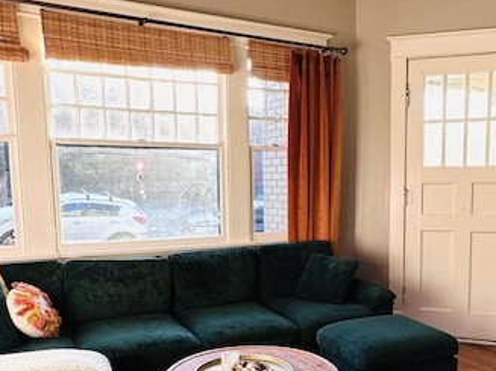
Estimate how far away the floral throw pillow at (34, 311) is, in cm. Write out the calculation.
Edge pixels: (13, 283), (49, 339)
Physical span ~ 35.6 cm
Span in pixels = sqrt((49 - 13)**2 + (339 - 283)**2) = 67 px
Focal length ~ 510 px
Depth = focal length * physical span / span in pixels = 510 * 35.6 / 67 = 271.0 cm
